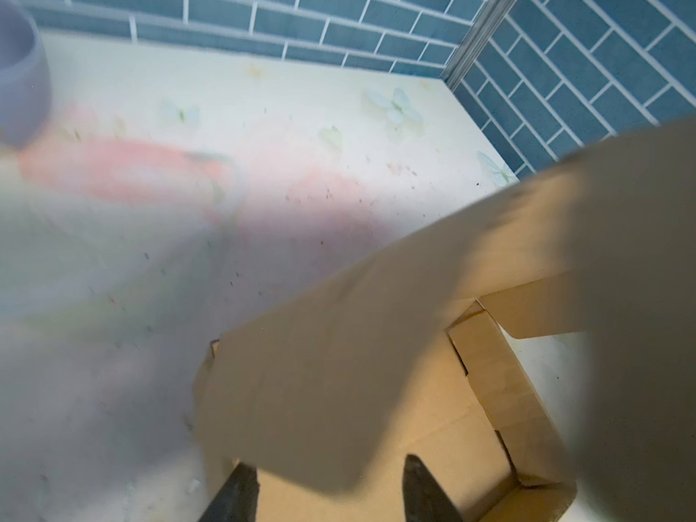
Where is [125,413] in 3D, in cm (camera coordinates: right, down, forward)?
(-15.4, 9.8, 19.6)

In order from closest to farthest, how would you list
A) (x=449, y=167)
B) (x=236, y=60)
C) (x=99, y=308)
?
(x=99, y=308)
(x=236, y=60)
(x=449, y=167)

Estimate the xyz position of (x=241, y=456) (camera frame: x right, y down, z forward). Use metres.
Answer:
(-0.032, 0.055, 0.087)

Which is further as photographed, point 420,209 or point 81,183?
point 420,209

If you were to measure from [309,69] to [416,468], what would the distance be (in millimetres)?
566

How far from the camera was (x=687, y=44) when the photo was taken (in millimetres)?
523

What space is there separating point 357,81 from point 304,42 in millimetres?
103

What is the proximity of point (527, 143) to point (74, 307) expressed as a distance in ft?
2.63

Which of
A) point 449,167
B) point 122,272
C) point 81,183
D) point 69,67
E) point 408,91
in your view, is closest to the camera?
point 122,272

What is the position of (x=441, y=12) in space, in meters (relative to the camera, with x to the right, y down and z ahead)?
(0.175, -0.437, 0.649)

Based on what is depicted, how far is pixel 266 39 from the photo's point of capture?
1.669ft

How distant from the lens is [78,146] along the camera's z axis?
0.931 ft

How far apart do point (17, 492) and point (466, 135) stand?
744 mm

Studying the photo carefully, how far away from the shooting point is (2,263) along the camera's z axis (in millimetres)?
210

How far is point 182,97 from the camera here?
1.224 feet

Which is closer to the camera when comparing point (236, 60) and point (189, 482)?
point (189, 482)

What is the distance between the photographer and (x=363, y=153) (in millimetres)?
476

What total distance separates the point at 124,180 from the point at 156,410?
0.20 m

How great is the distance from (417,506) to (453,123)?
68.9 centimetres

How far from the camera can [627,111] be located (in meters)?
0.58

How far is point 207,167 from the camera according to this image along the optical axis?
1.101ft

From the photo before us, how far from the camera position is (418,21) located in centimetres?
63.6

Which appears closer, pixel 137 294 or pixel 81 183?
pixel 137 294
